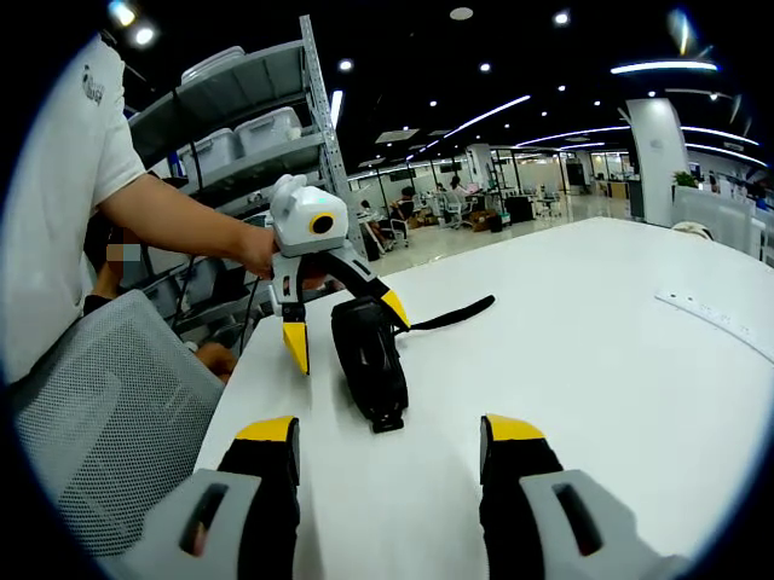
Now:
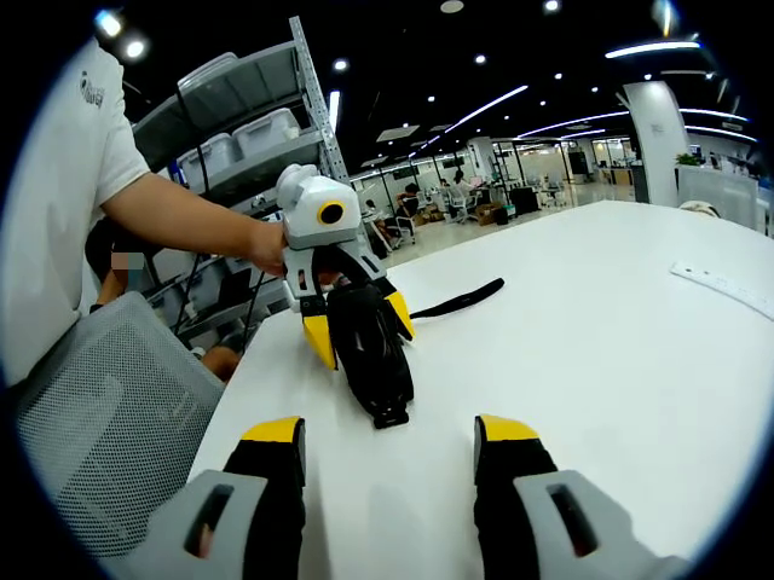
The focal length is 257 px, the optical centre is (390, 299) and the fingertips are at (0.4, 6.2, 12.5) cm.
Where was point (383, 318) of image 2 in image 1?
[384, 333]
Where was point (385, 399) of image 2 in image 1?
[382, 406]
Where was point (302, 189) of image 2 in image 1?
[295, 199]
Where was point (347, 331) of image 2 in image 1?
[351, 345]
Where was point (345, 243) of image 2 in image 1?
[334, 249]
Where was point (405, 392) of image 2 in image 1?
[401, 400]
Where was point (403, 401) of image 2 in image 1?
[399, 409]
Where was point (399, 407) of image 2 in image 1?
[395, 415]
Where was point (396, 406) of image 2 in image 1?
[393, 413]
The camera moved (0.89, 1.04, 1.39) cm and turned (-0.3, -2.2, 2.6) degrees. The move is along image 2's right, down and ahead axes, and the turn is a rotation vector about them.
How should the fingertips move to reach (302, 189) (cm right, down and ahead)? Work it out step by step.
Same point in image 1: (295, 199)
Lens distortion: too large to triangulate
Estimated depth ~ 21.8 cm
Right of the camera ~ -8.3 cm
Down from the camera ~ -10.5 cm
Offset = (right, down, depth) - fingertips = (-8.3, -10.5, 21.8) - (0.4, 6.2, 12.5) = (-8.7, -16.7, 9.3) cm
If I closed now, would that point be between the fingertips? no
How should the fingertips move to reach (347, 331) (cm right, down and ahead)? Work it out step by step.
Same point in image 1: (351, 345)
Lens distortion: small
Without the rotation = (351, 345) rotated by (0.3, 2.2, -2.6) degrees = (363, 345)
Parallax in x = 363 - 347 = 16 px
Pixels from centre = 363 - 390 = -27 px
Depth = (focal length * move right - pixels from centre * move ahead) / parallax = (257 * 0.89 - (-27) * 1.39) / 16 = (228.73 - (-37.53)) / 16 = 266.26 / 16 = 16.6 cm
Right of the camera = (x - centre x) * depth / focal length = (347 - 390) * 16.6 / 257 = -2.8 cm
Down from the camera = (y - centre y) * depth / focal length = (331 - 299) * 16.6 / 257 = 2.1 cm
Offset = (right, down, depth) - fingertips = (-2.8, 2.1, 16.6) - (0.4, 6.2, 12.5) = (-3.2, -4.1, 4.1) cm
If I closed now, would that point be between the fingertips? no
